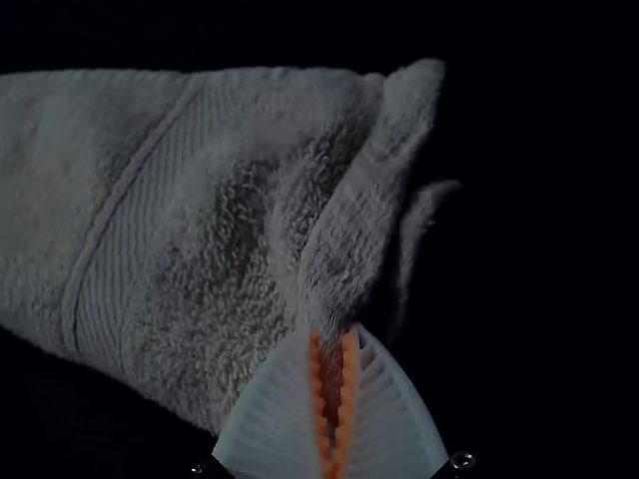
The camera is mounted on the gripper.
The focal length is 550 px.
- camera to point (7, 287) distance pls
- 18 cm
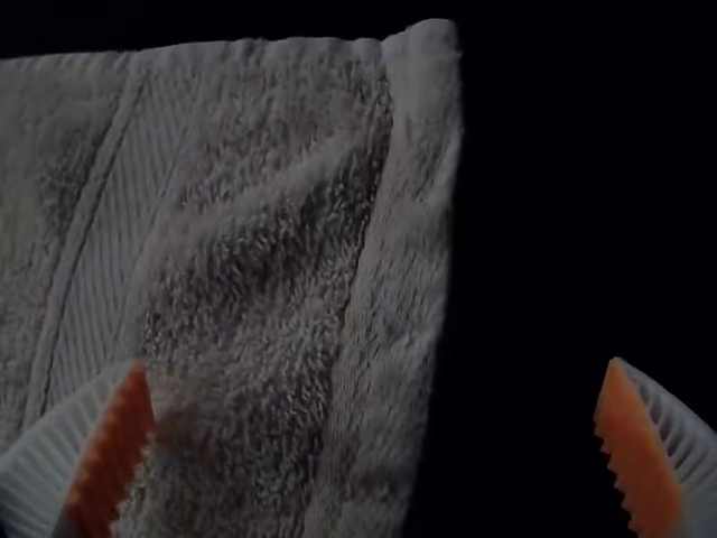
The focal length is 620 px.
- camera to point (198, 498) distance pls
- 12 cm
